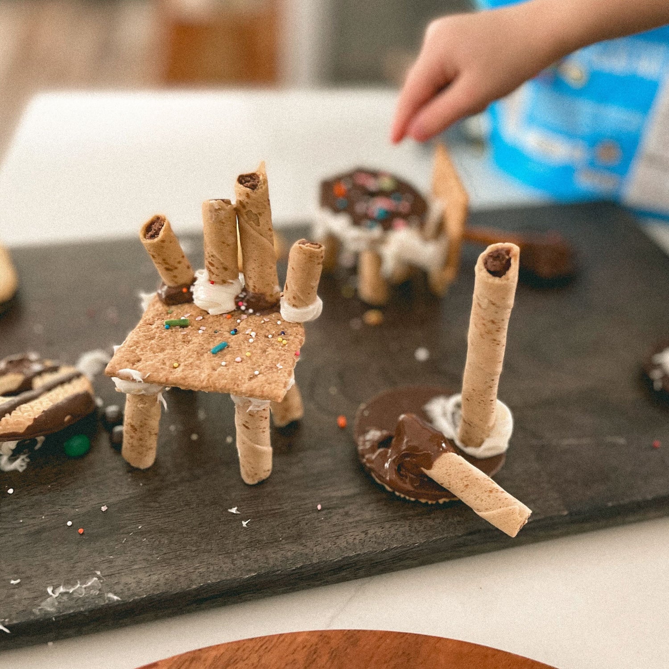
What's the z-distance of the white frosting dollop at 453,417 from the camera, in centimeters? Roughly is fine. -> I'd say 40 cm.
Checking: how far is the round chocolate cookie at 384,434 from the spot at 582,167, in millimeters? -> 260 mm
